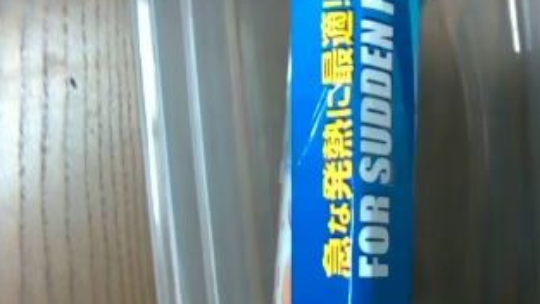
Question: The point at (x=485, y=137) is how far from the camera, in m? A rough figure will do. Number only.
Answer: 0.22

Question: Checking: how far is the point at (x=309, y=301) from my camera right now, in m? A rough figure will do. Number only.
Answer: 0.08

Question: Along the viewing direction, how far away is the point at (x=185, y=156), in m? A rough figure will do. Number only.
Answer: 0.23

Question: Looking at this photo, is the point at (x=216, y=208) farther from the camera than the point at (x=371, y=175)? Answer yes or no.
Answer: yes

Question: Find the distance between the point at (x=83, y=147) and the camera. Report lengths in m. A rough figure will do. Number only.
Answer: 0.24

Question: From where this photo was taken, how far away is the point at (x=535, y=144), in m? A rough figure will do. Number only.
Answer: 0.22

